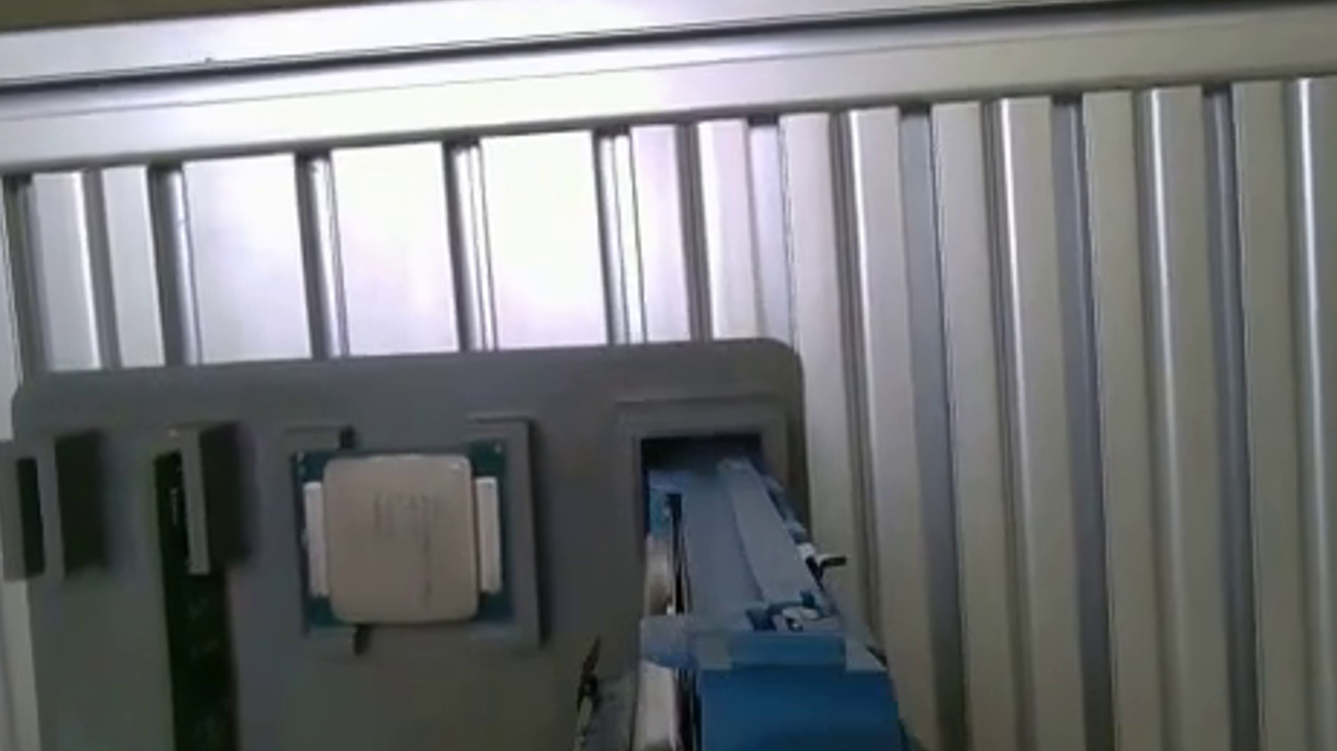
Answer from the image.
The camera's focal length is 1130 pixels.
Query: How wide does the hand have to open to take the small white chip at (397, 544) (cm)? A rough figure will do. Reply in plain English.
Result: Looks like 4 centimetres.
